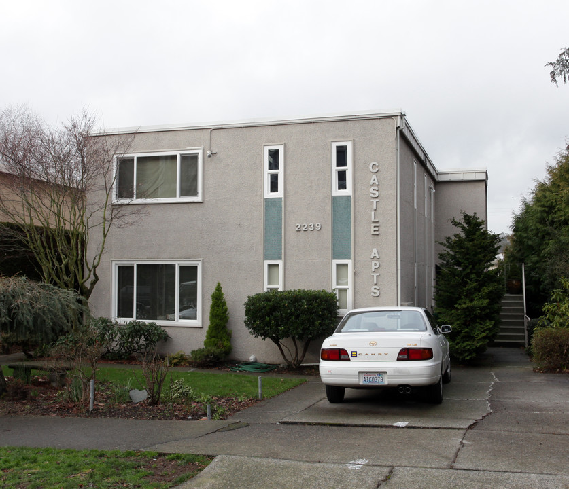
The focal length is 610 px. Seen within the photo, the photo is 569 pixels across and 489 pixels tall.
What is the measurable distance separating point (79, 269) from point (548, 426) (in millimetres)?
11141

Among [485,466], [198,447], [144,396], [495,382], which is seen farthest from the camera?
[495,382]

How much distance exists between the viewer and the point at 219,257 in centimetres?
1470

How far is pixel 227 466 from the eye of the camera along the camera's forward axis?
5926mm

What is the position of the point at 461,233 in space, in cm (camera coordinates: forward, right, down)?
(1998, 584, -35)

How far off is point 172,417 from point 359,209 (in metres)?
7.01

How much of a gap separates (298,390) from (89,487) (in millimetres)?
5819

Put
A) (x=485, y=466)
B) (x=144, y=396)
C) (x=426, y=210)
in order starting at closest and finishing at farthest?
(x=485, y=466), (x=144, y=396), (x=426, y=210)

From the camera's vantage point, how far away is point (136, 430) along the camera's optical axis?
7.74 meters

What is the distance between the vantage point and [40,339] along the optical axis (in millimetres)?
9836

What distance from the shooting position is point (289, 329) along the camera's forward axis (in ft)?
41.5

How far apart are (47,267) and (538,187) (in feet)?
61.1

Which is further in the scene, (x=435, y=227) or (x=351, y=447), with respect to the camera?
(x=435, y=227)

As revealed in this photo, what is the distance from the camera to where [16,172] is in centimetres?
1350

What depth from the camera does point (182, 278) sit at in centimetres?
1502

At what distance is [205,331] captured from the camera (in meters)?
14.6

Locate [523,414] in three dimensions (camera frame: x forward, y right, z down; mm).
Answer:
(8281, 3265, 2323)

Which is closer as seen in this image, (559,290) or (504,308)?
(559,290)

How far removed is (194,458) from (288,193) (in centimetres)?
883

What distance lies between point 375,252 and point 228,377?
428 cm

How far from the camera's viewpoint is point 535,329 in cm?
1405

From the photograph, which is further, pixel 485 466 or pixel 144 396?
pixel 144 396

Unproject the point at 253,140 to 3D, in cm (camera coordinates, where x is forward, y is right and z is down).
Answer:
(1473, -76, -253)
